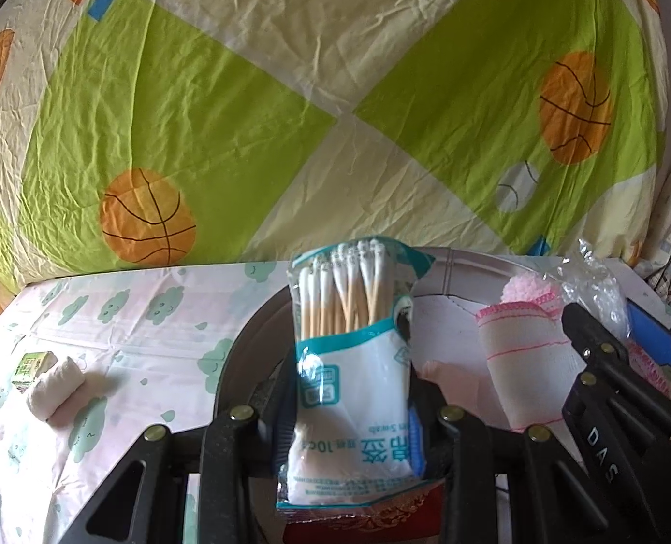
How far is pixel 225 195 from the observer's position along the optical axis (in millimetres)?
302

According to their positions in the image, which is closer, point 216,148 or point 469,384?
point 469,384

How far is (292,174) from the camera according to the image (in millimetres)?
299

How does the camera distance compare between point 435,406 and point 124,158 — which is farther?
point 124,158

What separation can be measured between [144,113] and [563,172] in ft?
1.625

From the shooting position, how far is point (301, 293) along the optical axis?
0.401ft

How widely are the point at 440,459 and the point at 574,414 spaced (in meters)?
0.055

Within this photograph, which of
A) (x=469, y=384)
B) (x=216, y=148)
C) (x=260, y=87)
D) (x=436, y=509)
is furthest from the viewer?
(x=216, y=148)

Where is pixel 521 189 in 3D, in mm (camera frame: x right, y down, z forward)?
(228, -105, 303)

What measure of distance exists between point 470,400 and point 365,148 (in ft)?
0.832

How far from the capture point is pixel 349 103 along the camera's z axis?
0.821 ft

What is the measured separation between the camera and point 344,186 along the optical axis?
317 millimetres

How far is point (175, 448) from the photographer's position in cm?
6.6

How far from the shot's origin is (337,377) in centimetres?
9.3

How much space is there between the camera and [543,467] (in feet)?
0.155

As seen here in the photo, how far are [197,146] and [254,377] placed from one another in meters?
0.230

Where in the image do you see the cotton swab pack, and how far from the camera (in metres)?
(353, 373), 0.092 metres

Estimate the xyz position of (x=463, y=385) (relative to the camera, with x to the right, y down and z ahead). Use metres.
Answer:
(0.091, 0.081, 0.185)
